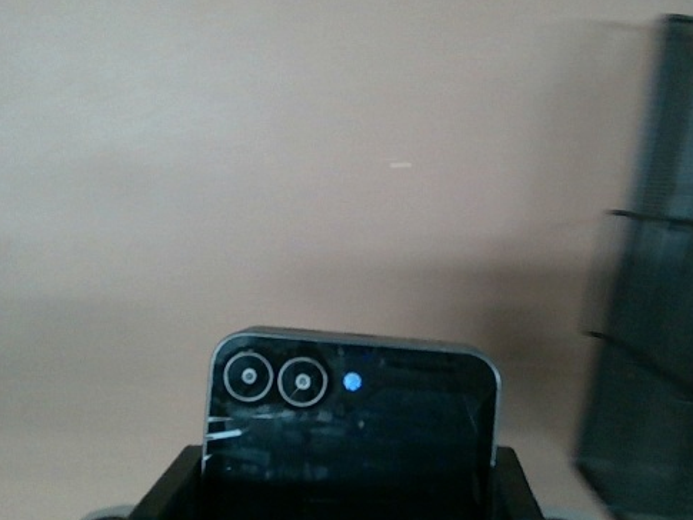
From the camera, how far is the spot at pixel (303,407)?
13.5 centimetres
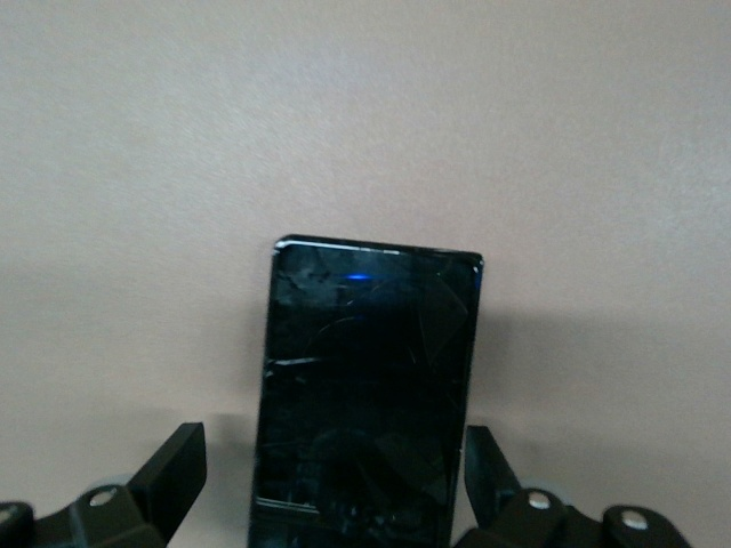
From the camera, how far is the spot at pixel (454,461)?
14.1 centimetres
